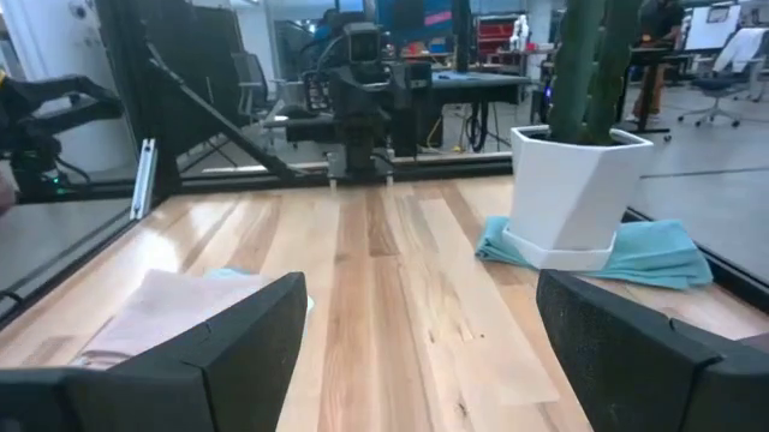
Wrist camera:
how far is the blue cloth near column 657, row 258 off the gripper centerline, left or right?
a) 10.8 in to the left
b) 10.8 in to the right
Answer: b)
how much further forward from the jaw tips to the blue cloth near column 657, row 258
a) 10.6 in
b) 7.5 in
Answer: a)
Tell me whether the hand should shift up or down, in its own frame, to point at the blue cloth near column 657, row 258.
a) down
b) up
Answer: a)
